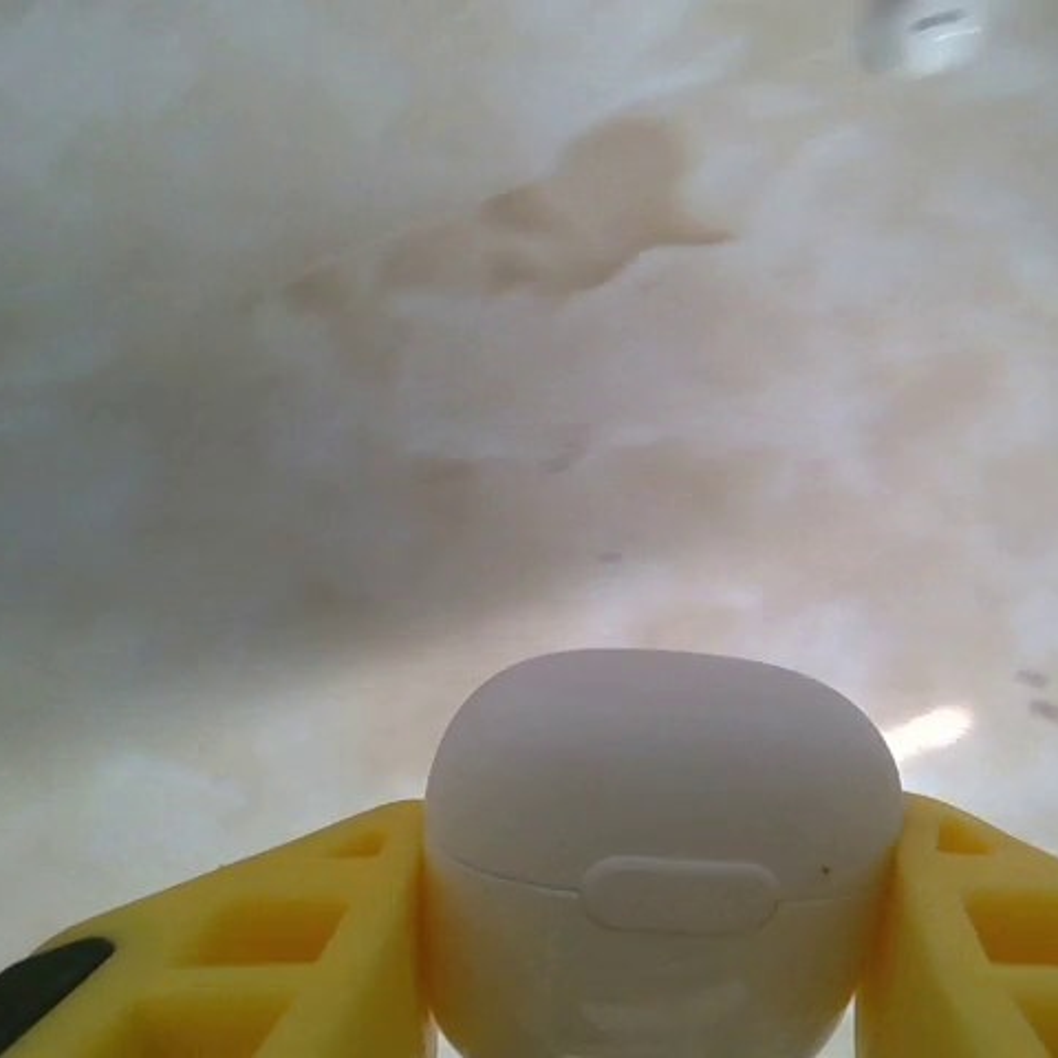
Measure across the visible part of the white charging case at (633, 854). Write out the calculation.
Actual size: about 4.0 cm
Endpoints: (426, 854), (889, 854)
Apparent size = 889 - 426 = 463 px
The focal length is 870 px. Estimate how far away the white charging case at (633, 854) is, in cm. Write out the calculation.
Depth = focal length * actual size / apparent size = 870 * 4.0 / 463 = 7.5 cm
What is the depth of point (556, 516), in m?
0.157
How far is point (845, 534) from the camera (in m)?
0.171
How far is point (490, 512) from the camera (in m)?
0.154
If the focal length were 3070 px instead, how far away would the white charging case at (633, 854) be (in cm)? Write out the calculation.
Depth = focal length * actual size / apparent size = 3070 * 4.0 / 463 = 26.5 cm
